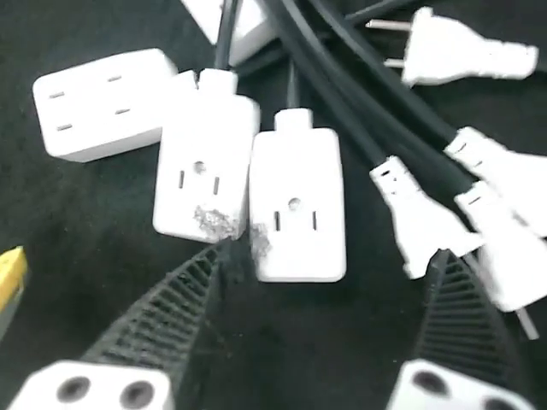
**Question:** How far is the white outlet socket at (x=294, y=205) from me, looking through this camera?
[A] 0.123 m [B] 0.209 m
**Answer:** A

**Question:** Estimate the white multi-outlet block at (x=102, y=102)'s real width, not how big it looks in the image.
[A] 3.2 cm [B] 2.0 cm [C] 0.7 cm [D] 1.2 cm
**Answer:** A

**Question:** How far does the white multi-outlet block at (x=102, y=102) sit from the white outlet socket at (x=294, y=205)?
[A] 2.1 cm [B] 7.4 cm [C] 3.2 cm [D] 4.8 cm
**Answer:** B

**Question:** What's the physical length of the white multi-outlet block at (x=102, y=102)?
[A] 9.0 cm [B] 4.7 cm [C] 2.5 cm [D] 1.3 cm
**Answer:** B

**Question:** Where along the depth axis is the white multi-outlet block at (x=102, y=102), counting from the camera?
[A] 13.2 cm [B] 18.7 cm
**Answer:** A

